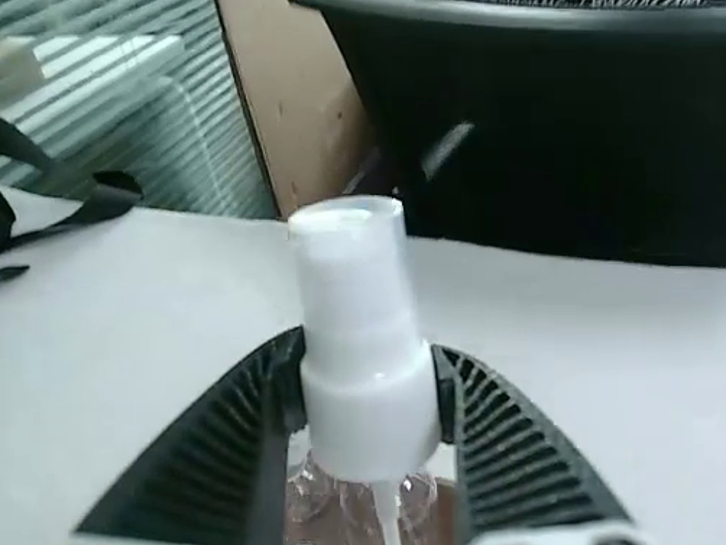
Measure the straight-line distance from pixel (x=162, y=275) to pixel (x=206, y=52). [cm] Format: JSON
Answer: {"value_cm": 61.6}
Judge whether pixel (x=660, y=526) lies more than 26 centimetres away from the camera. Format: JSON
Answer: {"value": true}
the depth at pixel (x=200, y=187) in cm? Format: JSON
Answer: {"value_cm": 117.6}
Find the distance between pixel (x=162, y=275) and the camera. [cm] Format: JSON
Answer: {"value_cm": 60.6}
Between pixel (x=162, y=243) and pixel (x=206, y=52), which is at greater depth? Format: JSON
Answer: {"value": "pixel (x=206, y=52)"}
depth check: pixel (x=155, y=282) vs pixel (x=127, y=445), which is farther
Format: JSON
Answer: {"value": "pixel (x=155, y=282)"}
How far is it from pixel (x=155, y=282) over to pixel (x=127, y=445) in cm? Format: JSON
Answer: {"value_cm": 18.4}
